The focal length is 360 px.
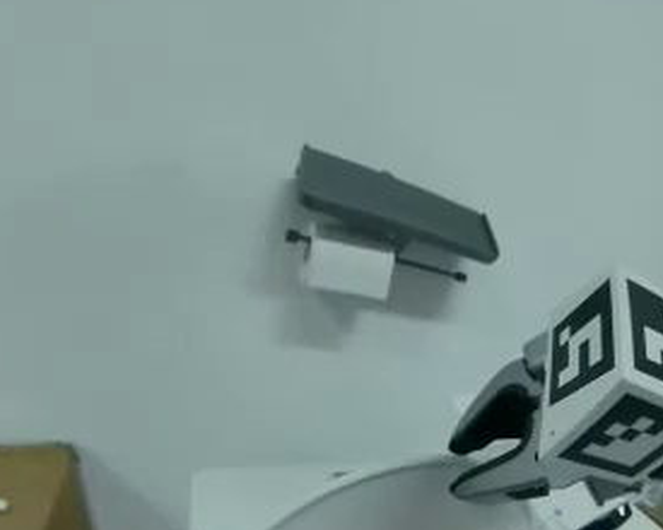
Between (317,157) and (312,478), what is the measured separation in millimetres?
368

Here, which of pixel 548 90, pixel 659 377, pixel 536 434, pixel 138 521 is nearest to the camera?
pixel 659 377

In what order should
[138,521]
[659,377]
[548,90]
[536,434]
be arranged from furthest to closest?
[548,90], [138,521], [536,434], [659,377]

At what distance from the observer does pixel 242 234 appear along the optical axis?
0.499 m

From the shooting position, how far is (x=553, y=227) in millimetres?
613

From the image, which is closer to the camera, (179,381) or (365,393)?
(179,381)

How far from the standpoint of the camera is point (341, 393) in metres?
0.553

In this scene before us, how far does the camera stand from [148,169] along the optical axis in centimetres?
46.1

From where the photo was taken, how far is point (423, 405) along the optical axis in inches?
23.31

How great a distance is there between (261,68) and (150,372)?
1.317ft

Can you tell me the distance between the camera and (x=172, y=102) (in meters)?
0.453

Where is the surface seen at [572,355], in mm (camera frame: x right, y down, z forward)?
(114, 38, 146)

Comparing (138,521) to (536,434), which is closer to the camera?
(536,434)

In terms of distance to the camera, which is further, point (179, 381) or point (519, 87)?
point (519, 87)

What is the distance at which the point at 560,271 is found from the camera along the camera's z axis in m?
0.632

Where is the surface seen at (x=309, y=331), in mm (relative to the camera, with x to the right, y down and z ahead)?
(-33, 93, 533)

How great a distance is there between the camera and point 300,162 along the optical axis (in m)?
0.458

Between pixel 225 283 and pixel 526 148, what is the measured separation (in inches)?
20.13

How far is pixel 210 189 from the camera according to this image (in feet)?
1.585

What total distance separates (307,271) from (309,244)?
0.111 feet

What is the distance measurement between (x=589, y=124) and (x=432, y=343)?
0.519 m

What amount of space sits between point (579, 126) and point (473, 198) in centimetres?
28.0

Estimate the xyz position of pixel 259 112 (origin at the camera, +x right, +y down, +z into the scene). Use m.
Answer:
(-0.092, -0.189, 0.481)
